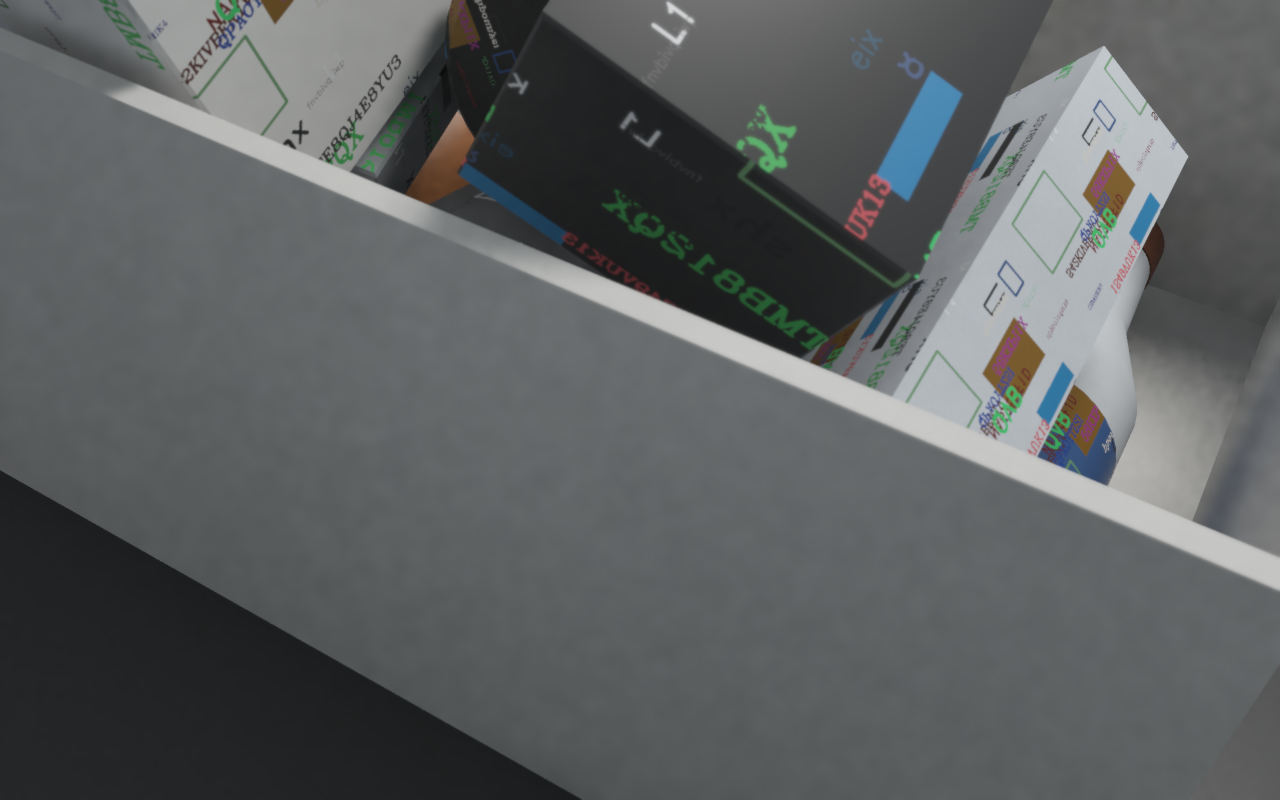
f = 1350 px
distance camera to the spot at [909, 218] ... 24.8 cm
camera range to the spot at [215, 575] ... 38.7 cm
measured distance the spot at [909, 218] to the spot at [880, 470] ... 5.2 cm
